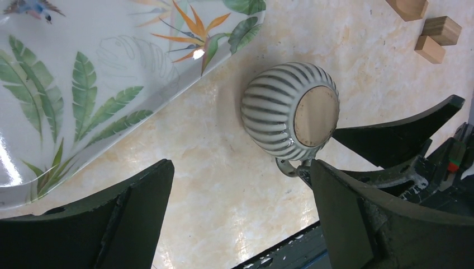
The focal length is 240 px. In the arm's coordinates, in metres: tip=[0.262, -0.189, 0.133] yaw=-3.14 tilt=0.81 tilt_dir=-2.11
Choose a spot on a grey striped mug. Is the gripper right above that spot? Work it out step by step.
Grey striped mug: at (290, 99)
Going straight down, the gripper lands at: (186, 133)
Gap right in the picture: about 0.073 m
Gap up in the picture: about 0.037 m
Picture right, in the arm's axes = (cos(yaw), sin(yaw)) = (cos(-3.14), sin(-3.14)) = (-1.000, -0.002)
Picture up, in the arm's axes = (-sin(yaw), cos(yaw)) = (0.002, -1.000)
Move = gap right * picture right + gap up * picture up = 0.073 * (-1.000, -0.002) + 0.037 * (0.002, -1.000) = (-0.073, -0.037) m
Target = tip + move = (0.262, -0.189) + (-0.073, -0.037) = (0.189, -0.226) m
Length of the move = sqrt((-0.073)^2 + (-0.037)^2) = 0.082 m
Lined up (within 0.02 m)? 0.082 >= 0.02, so no
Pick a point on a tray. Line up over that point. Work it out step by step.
Tray: at (101, 58)
Going straight down, the gripper lands at: (186, 133)
Gap right in the picture: about -0.072 m
Gap up in the picture: about 0.070 m
Picture right, in the arm's axes = (cos(yaw), sin(yaw)) = (cos(-3.14), sin(-3.14)) = (-1.000, -0.002)
Picture up, in the arm's axes = (-sin(yaw), cos(yaw)) = (0.002, -1.000)
Move = gap right * picture right + gap up * picture up = -0.072 * (-1.000, -0.002) + 0.070 * (0.002, -1.000) = (0.072, -0.070) m
Target = tip + move = (0.262, -0.189) + (0.072, -0.070) = (0.334, -0.259) m
Length of the move = sqrt(0.072^2 + (-0.070)^2) = 0.100 m
Lined up to begin with (within 0.02 m)? 0.100 >= 0.02, so no
